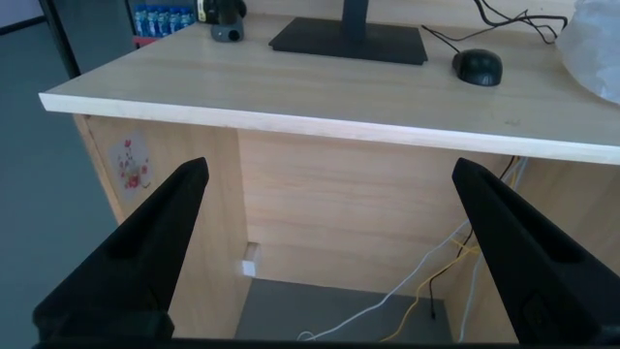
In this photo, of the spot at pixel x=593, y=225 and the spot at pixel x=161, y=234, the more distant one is the spot at pixel x=593, y=225.
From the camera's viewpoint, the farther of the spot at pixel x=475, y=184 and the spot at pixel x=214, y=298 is the spot at pixel x=214, y=298.
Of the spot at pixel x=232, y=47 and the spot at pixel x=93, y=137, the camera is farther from the spot at pixel x=232, y=47.
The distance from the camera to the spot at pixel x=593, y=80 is 35.8 centimeters.
